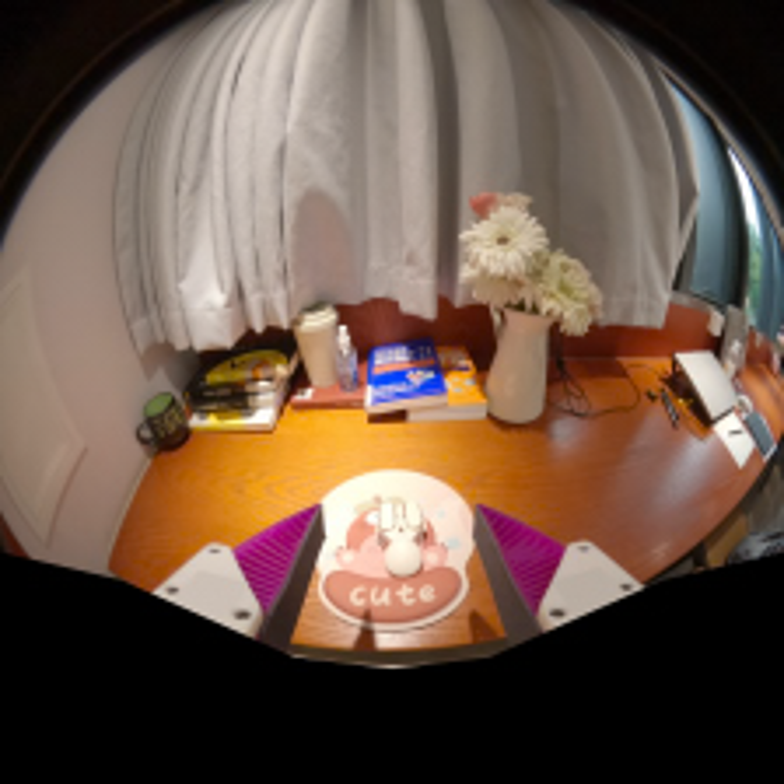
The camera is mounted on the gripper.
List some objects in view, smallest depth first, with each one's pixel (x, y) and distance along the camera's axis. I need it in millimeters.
pink cartoon placemat: [397, 547]; 329 mm
white flower: [505, 243]; 356 mm
white flower: [519, 201]; 357 mm
white flower: [568, 292]; 368 mm
white flower: [495, 292]; 406 mm
dark green mug: [166, 425]; 479 mm
white flower vase: [516, 379]; 503 mm
white paper cup: [316, 327]; 533 mm
clear plastic bottle: [348, 355]; 560 mm
black cable: [579, 404]; 571 mm
blue book: [400, 376]; 588 mm
red book: [302, 397]; 605 mm

